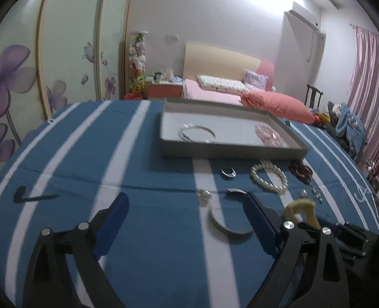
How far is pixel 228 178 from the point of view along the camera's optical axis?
0.728 feet

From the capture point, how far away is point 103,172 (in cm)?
19.5

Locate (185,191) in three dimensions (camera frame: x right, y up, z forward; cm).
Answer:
(-0.5, -4.9, 19.2)

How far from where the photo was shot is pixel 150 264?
0.114 metres

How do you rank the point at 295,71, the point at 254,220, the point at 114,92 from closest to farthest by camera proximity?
the point at 254,220
the point at 114,92
the point at 295,71

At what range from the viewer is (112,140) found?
10.27 inches

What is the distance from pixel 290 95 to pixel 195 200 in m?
3.073

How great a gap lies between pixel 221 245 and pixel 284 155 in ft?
0.728

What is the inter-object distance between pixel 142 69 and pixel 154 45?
404 mm

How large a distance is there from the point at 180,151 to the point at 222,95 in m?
1.568

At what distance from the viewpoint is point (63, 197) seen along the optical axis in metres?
0.145

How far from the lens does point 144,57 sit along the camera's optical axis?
1695 mm

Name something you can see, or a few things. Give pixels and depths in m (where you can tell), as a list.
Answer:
- floral wardrobe (26, 78)
- cloth-covered table (64, 166): 0.188 m
- silver cuff bracelet (227, 224)

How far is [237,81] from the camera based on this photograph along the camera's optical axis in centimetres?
198.7

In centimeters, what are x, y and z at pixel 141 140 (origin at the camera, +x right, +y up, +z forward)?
(-8.8, 2.6, 27.2)

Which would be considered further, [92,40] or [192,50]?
[192,50]

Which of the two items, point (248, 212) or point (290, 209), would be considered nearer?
point (248, 212)

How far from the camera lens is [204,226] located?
0.511 feet
